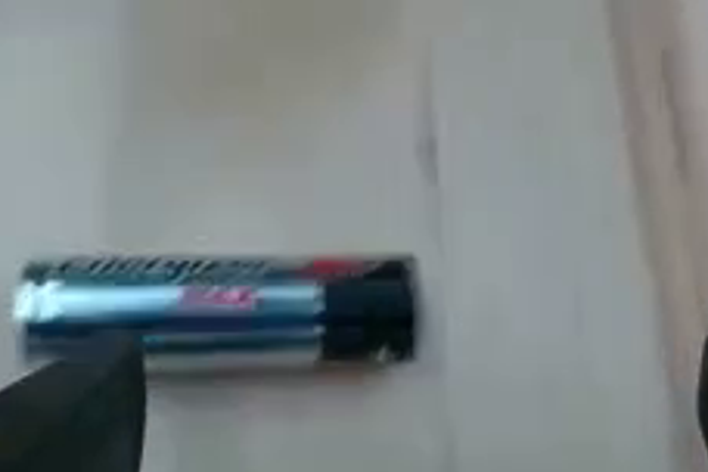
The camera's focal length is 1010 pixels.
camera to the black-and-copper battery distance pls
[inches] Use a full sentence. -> The estimated depth of the black-and-copper battery from the camera is 4.9 inches.
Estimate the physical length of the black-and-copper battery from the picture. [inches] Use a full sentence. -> The estimate for the length of the black-and-copper battery is 1.9 inches.
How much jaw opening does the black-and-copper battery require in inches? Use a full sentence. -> In reality, the black-and-copper battery is 0.5 inches wide.
